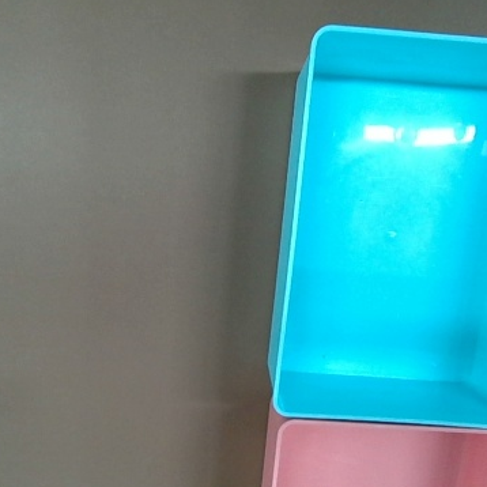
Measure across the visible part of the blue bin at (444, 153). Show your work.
Real span: about 32.3 cm
Edges: (420, 422), (460, 36)
Span in the image = sqrt((460 - 420)^2 + (422 - 36)^2) = 388 px
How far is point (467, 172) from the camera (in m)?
0.517
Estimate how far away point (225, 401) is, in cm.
56.6
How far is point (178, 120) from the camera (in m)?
0.508
